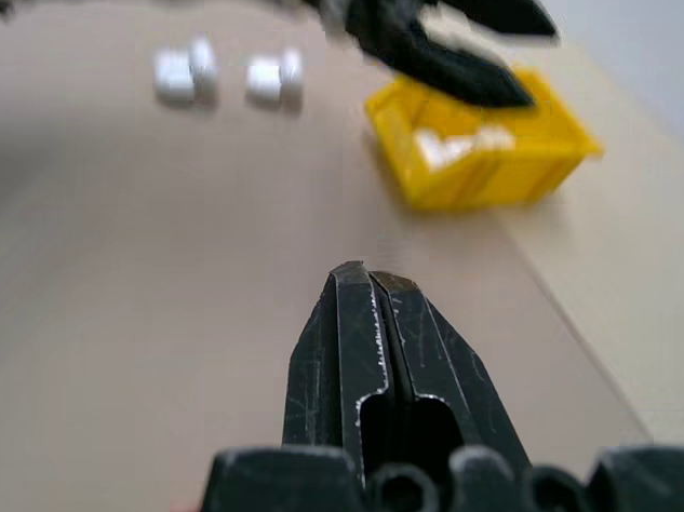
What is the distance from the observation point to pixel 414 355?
0.064 m

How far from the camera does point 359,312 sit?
0.226 feet

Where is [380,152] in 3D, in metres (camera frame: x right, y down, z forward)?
(0.038, -0.101, 0.414)

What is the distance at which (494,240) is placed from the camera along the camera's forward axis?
387mm

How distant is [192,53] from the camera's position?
1.401 ft

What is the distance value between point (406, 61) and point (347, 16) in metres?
0.045

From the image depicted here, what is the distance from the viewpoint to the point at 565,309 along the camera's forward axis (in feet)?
1.193

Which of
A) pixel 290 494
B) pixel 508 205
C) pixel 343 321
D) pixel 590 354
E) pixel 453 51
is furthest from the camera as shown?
pixel 508 205

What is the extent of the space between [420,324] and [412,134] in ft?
1.007

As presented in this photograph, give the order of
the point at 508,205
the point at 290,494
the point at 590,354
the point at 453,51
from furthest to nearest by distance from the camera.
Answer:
the point at 508,205 → the point at 590,354 → the point at 453,51 → the point at 290,494

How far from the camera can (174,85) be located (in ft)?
1.246

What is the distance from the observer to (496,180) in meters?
0.351

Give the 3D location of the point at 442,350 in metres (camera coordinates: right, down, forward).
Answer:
(0.015, 0.014, 0.065)

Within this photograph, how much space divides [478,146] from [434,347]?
0.903 feet

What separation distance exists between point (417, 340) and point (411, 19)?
0.199 metres

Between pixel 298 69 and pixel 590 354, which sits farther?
pixel 298 69

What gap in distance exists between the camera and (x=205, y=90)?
407 mm

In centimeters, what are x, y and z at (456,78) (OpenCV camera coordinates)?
(5.6, -8.7, 20.6)

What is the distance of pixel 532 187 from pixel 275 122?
24.3 cm

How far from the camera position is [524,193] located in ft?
1.258

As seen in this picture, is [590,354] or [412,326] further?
[590,354]

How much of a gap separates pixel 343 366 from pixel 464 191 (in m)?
0.313

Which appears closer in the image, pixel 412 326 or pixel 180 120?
pixel 412 326
